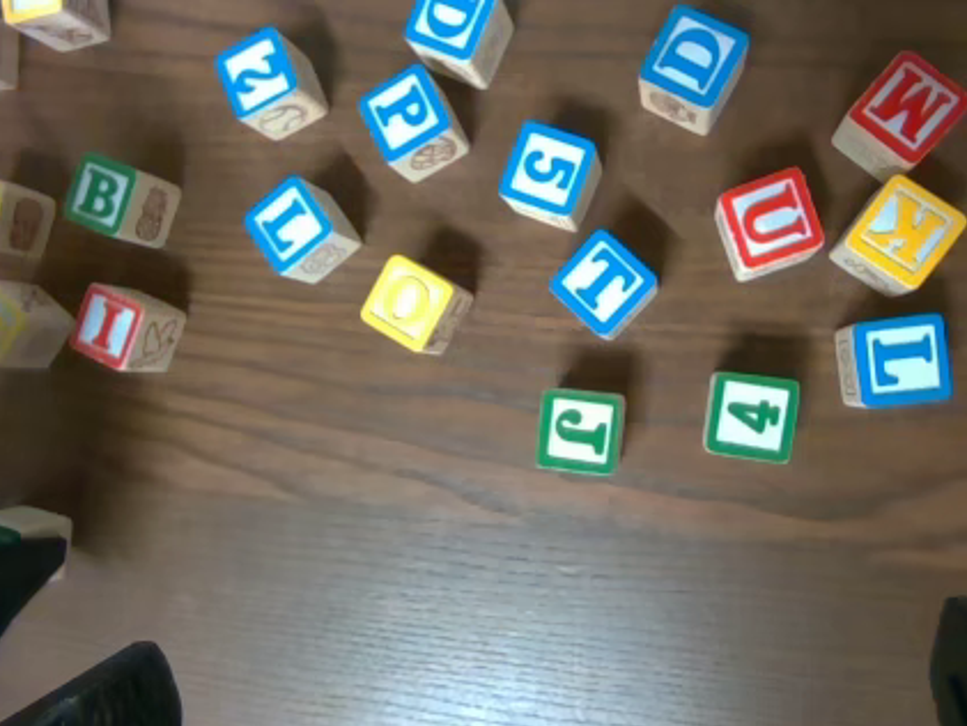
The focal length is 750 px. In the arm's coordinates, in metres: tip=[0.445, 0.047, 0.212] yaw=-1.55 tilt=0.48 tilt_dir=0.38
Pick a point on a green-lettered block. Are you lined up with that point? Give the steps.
Green-lettered block: at (584, 414)
Where the gripper would land: (626, 504)
Error right in the picture ~ -0.013 m
Error up in the picture ~ 0.036 m
Picture right, in the arm's axes = (cos(yaw), sin(yaw)) = (cos(-1.55), sin(-1.55)) = (0.021, -1.000)
Picture up, in the arm's axes = (-sin(yaw), cos(yaw)) = (1.000, 0.021)
Move = error right * picture right + error up * picture up = -0.013 * (0.021, -1.000) + 0.036 * (1.000, 0.021) = (0.036, 0.014) m
New position = tip + move = (0.445, 0.047) + (0.036, 0.014) = (0.481, 0.061) m
Distance to move = sqrt(0.036**2 + 0.014**2) = 0.039 m
Lined up (within 0.02 m)? 0.039 >= 0.02, so no
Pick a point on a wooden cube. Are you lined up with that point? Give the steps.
Wooden cube: at (12, 322)
Where the gripper would land: (626, 504)
Error right in the picture ~ -0.269 m
Error up in the picture ~ 0.078 m
Picture right, in the arm's axes = (cos(yaw), sin(yaw)) = (cos(-1.55), sin(-1.55)) = (0.021, -1.000)
Picture up, in the arm's axes = (-sin(yaw), cos(yaw)) = (1.000, 0.021)
Move = error right * picture right + error up * picture up = -0.269 * (0.021, -1.000) + 0.078 * (1.000, 0.021) = (0.072, 0.271) m
New position = tip + move = (0.445, 0.047) + (0.072, 0.271) = (0.517, 0.318) m
Distance to move = sqrt(0.072**2 + 0.271**2) = 0.280 m
Lined up (within 0.02 m)? 0.280 >= 0.02, so no
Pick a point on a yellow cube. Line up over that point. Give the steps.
Yellow cube: at (899, 240)
Where the gripper would land: (626, 504)
Error right in the picture ~ 0.098 m
Error up in the picture ~ 0.098 m
Picture right, in the arm's axes = (cos(yaw), sin(yaw)) = (cos(-1.55), sin(-1.55)) = (0.021, -1.000)
Picture up, in the arm's axes = (-sin(yaw), cos(yaw)) = (1.000, 0.021)
Move = error right * picture right + error up * picture up = 0.098 * (0.021, -1.000) + 0.098 * (1.000, 0.021) = (0.100, -0.096) m
New position = tip + move = (0.445, 0.047) + (0.100, -0.096) = (0.545, -0.049) m
Distance to move = sqrt(0.100**2 + (-0.096)**2) = 0.139 m
Already lined up (within 0.02 m)? 0.139 >= 0.02, so no
